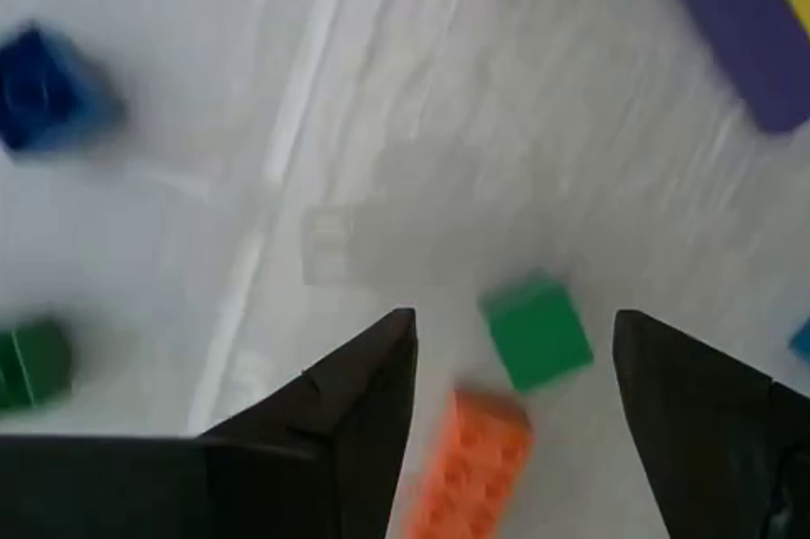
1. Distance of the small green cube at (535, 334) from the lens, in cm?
around 19.3 cm
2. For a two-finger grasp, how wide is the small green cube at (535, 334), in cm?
around 3.2 cm
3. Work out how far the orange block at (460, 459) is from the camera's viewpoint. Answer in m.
around 0.202 m
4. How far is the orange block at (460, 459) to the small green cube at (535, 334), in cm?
around 5.6 cm
